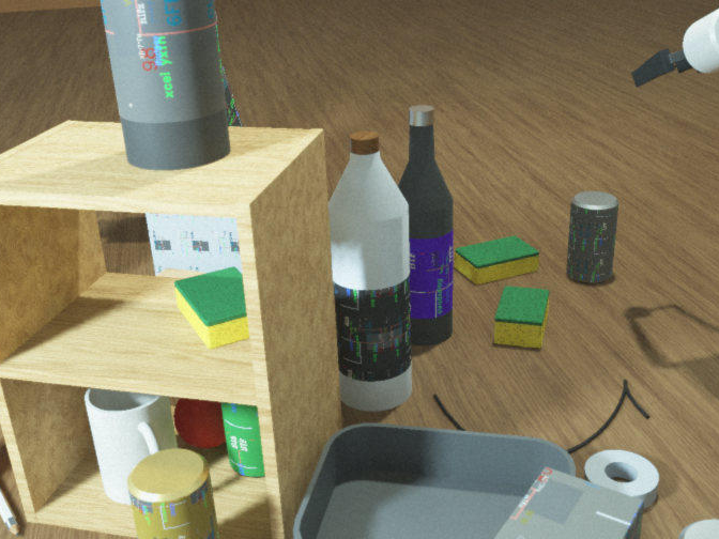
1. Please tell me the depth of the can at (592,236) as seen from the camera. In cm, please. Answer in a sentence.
The can at (592,236) is at a depth of 120.2 centimeters.
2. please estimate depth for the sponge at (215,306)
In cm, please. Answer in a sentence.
The camera's distance to the sponge at (215,306) comes out to 77.9 centimeters.
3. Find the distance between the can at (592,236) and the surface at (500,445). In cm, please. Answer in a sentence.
The real-world distance between the can at (592,236) and the surface at (500,445) is approximately 47.1 centimeters.
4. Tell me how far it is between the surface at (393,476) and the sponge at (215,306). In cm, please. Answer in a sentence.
A straight line from the surface at (393,476) to the sponge at (215,306) would be 25.6 centimeters long.
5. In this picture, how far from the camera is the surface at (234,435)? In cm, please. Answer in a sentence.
The distance between the lens and the surface at (234,435) is 84.1 centimeters.
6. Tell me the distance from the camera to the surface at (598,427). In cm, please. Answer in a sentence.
The surface at (598,427) sits 92.9 centimeters from the camera.
